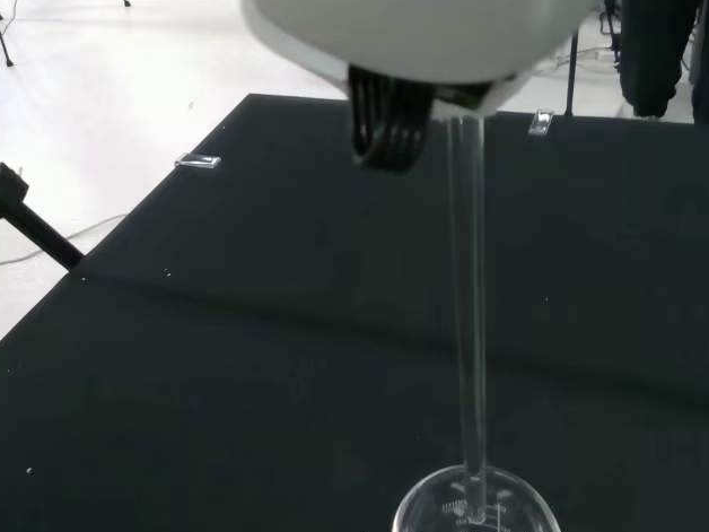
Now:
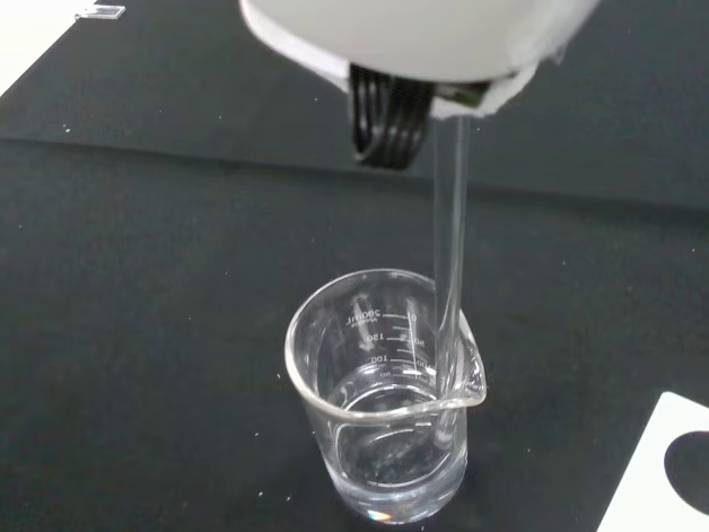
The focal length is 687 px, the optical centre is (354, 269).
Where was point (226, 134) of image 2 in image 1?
[311, 288]
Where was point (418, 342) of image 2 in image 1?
[505, 531]
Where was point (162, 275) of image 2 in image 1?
[252, 425]
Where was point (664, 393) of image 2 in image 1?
out of view
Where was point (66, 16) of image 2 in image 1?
[167, 163]
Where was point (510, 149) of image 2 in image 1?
[577, 322]
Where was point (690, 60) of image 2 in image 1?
out of view
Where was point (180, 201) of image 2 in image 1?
[269, 352]
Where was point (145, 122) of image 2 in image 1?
[238, 271]
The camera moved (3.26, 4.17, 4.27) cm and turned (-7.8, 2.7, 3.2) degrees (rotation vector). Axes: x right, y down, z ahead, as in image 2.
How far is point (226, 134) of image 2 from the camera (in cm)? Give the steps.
Same point in image 1: (311, 288)
Lens distortion: small
Corrected for the turn = (311, 288) rotated by (7.8, -2.7, -3.2) degrees = (277, 197)
Disparity in y = 197 - 134 = 63 px
Pixels from centre = 197 - 269 = -72 px
Depth = (focal length * move down - pixels from centre * move ahead) / disparity = (687 * 4.17 - (-72) * 4.27) / 63 = (2864.79 - (-307.44)) / 63 = 3172.23 / 63 = 50.4 cm
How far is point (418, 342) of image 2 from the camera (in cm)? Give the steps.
Same point in image 1: (505, 531)
Lens distortion: small
Corrected for the turn = (505, 531) rotated by (7.8, -2.7, -3.2) degrees = (477, 419)
Disparity in y = 419 - 342 = 77 px
Pixels from centre = 419 - 269 = 150 px
Depth = (focal length * move down - pixels from centre * move ahead) / disparity = (687 * 4.17 - 150 * 4.27) / 77 = (2864.79 - 640.5) / 77 = 2224.29 / 77 = 28.9 cm
